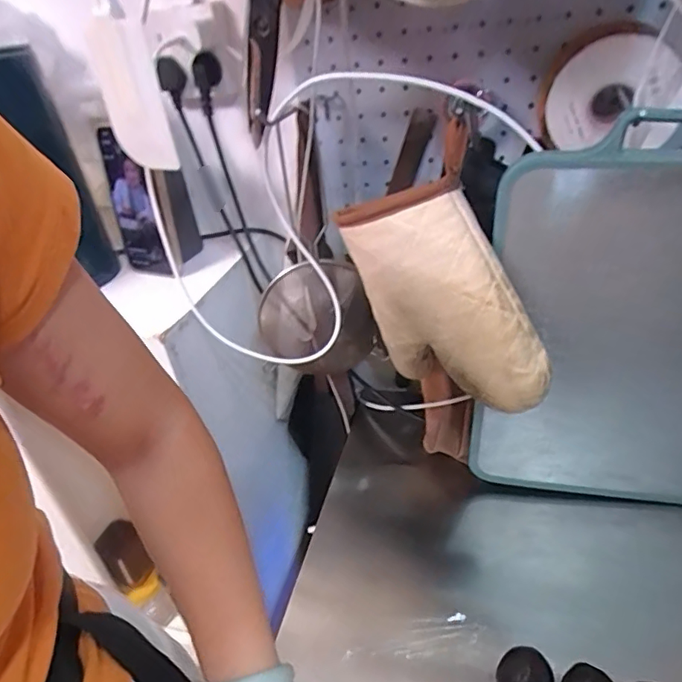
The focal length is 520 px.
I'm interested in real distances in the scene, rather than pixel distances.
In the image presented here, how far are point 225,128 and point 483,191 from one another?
1.213ft

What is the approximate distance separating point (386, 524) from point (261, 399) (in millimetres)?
272

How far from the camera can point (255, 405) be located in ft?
2.27

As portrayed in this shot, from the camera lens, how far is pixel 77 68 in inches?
25.56

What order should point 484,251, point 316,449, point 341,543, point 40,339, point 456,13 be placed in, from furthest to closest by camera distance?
point 341,543 → point 316,449 → point 456,13 → point 484,251 → point 40,339

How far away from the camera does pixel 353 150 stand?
59.9 cm

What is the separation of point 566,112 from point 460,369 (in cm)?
24.8

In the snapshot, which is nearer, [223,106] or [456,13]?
[456,13]

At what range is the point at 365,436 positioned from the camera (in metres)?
0.75

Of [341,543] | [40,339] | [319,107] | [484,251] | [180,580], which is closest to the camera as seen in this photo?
[40,339]

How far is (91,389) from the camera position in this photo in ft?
0.94

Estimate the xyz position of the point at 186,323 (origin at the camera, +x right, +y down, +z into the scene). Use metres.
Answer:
(-0.156, -0.018, 0.527)

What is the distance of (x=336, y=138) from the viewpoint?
0.60m

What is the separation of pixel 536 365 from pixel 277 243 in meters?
0.41

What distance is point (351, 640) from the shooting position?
87.4cm

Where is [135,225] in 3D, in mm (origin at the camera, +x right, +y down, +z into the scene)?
(-233, -132, 595)

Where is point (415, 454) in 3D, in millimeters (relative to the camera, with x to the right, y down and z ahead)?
(95, 144, 664)

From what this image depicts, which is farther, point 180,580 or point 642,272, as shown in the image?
point 642,272

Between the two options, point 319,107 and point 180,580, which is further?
point 319,107

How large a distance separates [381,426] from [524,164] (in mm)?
410

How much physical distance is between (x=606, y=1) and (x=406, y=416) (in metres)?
0.47

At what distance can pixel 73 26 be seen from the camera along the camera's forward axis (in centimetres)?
63.0

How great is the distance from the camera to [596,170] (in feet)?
1.21
